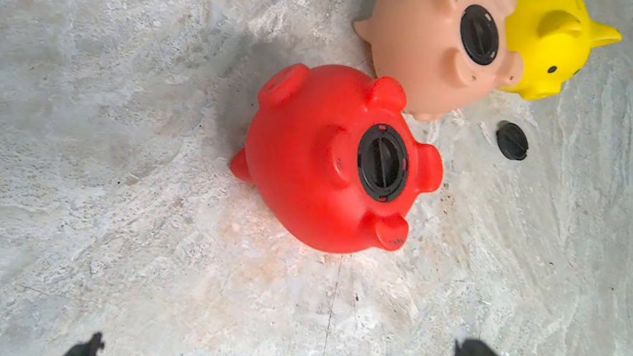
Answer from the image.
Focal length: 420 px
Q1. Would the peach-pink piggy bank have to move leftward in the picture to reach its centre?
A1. Yes.

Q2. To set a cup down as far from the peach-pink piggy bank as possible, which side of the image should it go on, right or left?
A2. Left.

